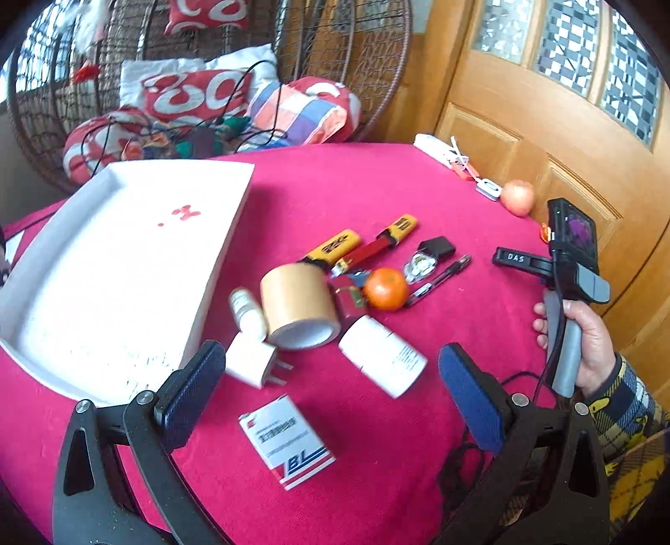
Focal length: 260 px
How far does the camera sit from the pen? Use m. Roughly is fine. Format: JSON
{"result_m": 0.27}
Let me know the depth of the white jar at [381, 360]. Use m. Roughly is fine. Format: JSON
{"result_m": 0.17}
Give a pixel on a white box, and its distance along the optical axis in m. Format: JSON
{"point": [287, 440], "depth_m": 0.12}
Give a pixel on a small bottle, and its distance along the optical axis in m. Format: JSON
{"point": [247, 312], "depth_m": 0.17}
